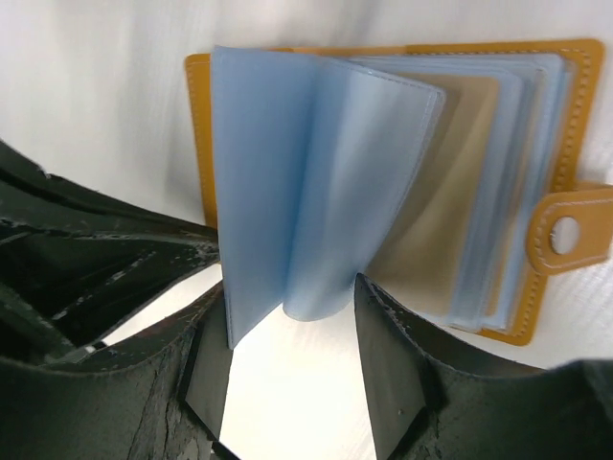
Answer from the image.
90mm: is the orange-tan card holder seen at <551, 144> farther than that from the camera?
Yes
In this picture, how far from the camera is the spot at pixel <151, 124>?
About 202mm
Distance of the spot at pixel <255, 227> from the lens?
About 131mm
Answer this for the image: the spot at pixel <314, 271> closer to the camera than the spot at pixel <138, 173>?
Yes
